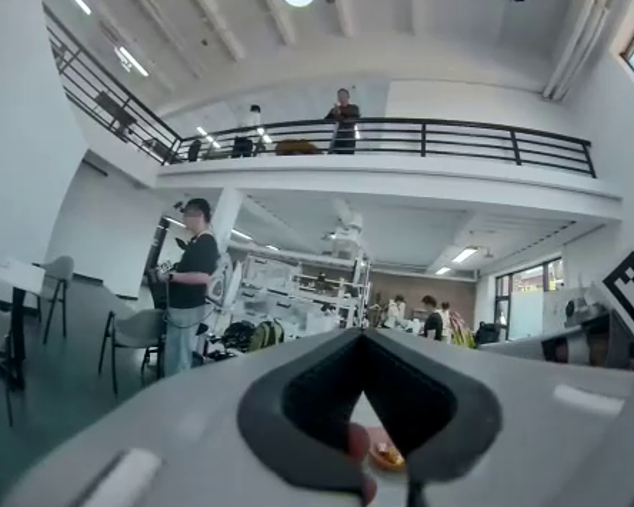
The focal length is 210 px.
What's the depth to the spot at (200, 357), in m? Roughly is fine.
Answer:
2.5 metres or so.
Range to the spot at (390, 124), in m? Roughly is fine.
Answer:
2.5 metres.
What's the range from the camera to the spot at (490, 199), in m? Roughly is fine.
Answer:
1.7 metres, roughly.
